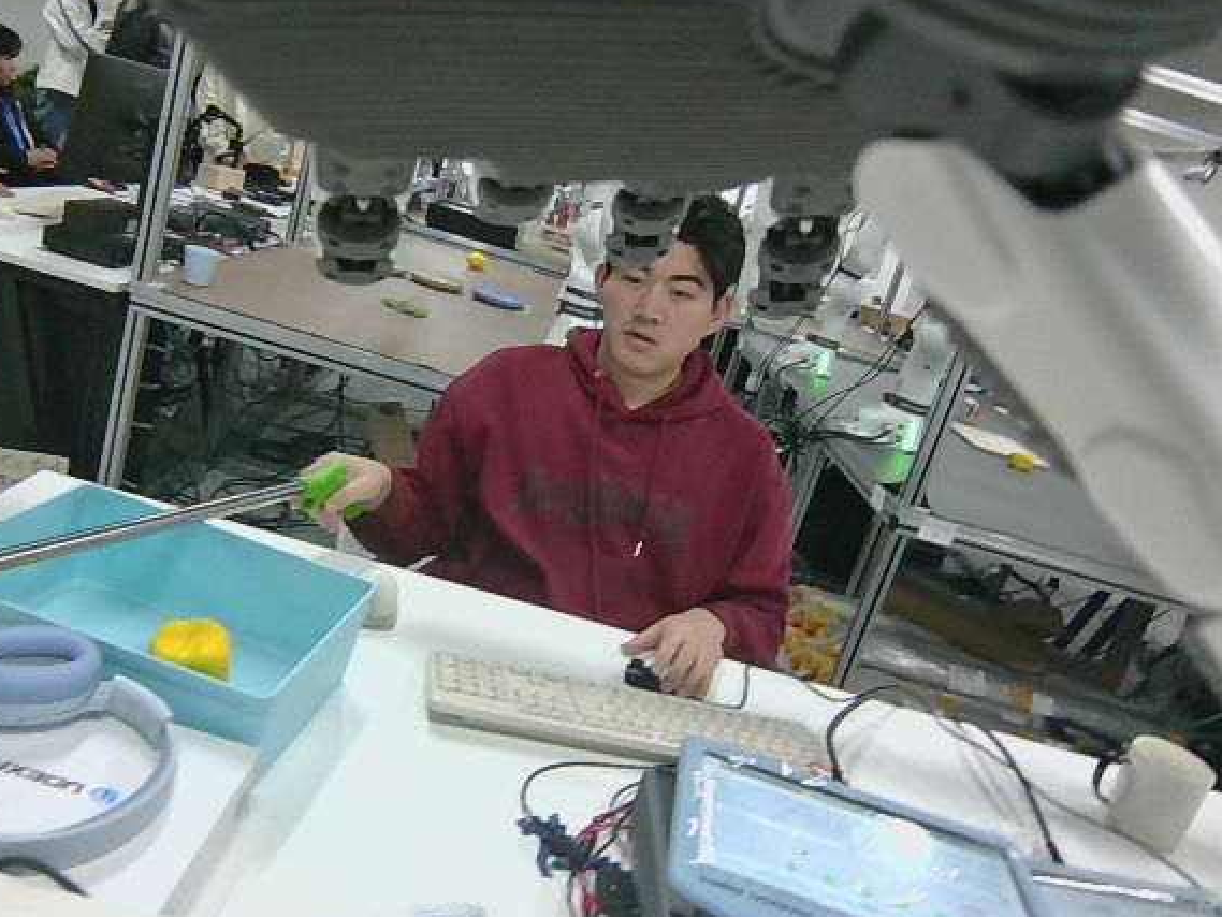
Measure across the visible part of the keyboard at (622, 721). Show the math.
True size ≈ 44.0 cm
Endpoints: (427, 684), (826, 760)
Size in the image = √((826 − 427)² + (760 − 684)²) = 406 px
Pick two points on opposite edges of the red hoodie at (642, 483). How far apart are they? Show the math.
True size ≈ 54.8 cm
Endpoints: (426, 425), (787, 523)
Size in the image = √((787 − 426)² + (523 − 425)²) = 374 px
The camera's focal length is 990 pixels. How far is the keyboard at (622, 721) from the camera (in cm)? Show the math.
Distance = focal length × true size ÷ size in the image = 990 × 44.0 ÷ 406 = 107.3 cm
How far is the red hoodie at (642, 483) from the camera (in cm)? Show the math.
Distance = focal length × true size ÷ size in the image = 990 × 54.8 ÷ 374 = 145.1 cm
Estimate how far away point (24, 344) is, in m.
2.330
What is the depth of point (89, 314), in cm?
236.6
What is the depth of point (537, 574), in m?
1.400
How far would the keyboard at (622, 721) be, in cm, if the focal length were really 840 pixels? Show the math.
Distance = focal length × true size ÷ size in the image = 840 × 44.0 ÷ 406 = 91.0 cm
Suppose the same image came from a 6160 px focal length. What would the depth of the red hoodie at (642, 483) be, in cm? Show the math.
Distance = focal length × true size ÷ size in the image = 6160 × 54.8 ÷ 374 = 902.6 cm
